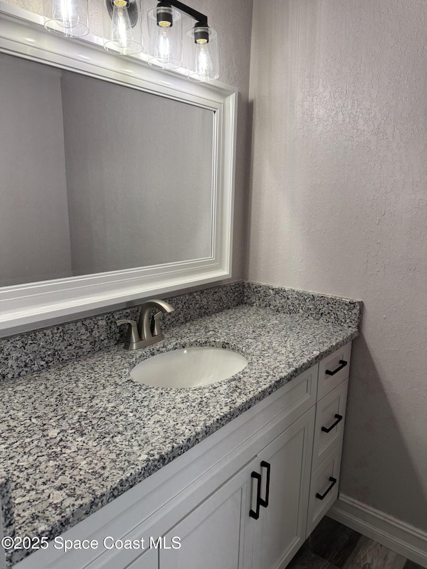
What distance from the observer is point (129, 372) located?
1.16 m

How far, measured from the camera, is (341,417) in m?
1.59

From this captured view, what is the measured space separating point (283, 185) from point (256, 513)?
1.20 meters

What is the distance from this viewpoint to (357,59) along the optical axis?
4.73 feet

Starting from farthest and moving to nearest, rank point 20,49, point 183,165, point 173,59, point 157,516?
point 183,165
point 173,59
point 20,49
point 157,516

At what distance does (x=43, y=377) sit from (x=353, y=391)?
116 cm

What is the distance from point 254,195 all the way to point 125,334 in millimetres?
848

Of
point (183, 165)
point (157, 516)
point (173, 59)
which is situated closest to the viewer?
point (157, 516)

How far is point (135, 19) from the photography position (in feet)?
3.89

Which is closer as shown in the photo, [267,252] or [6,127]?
[6,127]

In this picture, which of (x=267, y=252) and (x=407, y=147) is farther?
(x=267, y=252)

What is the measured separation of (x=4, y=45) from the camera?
98 centimetres

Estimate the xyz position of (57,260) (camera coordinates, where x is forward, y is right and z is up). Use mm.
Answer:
(1166, -446, 68)

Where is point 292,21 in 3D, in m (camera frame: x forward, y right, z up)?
(1.58, 0.31, 1.01)

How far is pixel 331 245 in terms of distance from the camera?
1.60m

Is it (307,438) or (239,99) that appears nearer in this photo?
(307,438)

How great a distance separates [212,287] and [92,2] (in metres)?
1.05

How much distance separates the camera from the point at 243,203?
182cm

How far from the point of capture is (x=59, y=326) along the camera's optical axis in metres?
1.19

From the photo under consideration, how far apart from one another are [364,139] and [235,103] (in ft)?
1.70

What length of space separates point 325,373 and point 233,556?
0.64 meters

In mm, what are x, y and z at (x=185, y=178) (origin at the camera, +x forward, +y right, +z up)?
(1555, -105, 403)

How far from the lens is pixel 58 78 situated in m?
1.11
